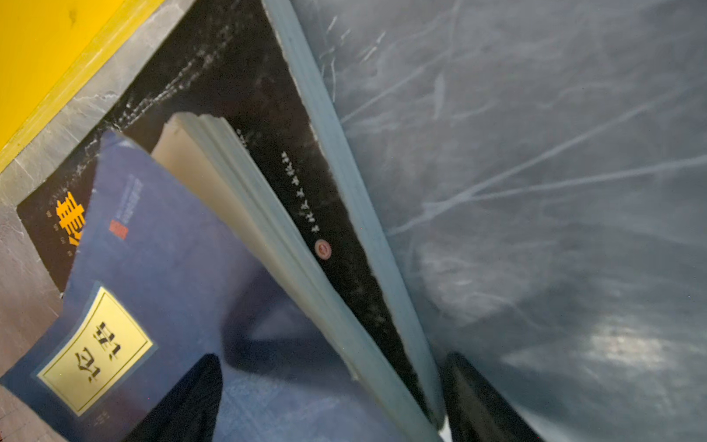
**Question:** Is the camera more than 2 in away from the spot at pixel (210,57)?
**Answer:** Yes

**Question:** Estimate the distance between the camera and the floor @ (620,346). Use inches. No need to be exact. Number only.
**Answer:** 3

**Question:** Depth of the spot at pixel (624,396) from the viewer? Use inches. No need to be exact. Number only.
**Answer:** 3

**Question:** What's the depth to the spot at pixel (118,113)? Use inches. No need to be exact. Number only.
**Answer:** 5

**Question:** The spot at pixel (401,35) vs the spot at pixel (128,359): is the first one nearer the camera?
**Answer:** Yes

